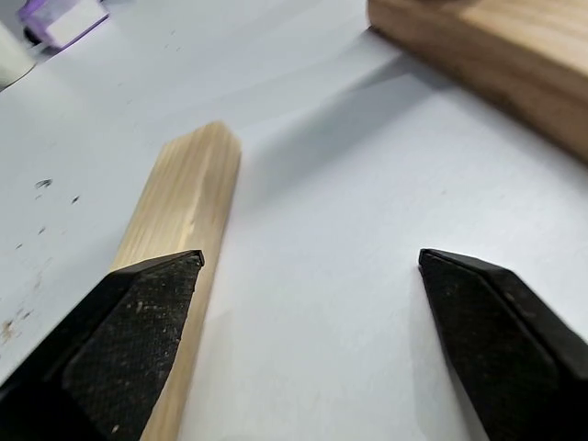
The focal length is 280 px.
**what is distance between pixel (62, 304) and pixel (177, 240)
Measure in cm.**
8.3

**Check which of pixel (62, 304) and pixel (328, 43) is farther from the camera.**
pixel (328, 43)

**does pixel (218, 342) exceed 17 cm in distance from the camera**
nope

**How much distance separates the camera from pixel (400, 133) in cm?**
13.2

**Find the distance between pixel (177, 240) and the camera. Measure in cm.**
11.1

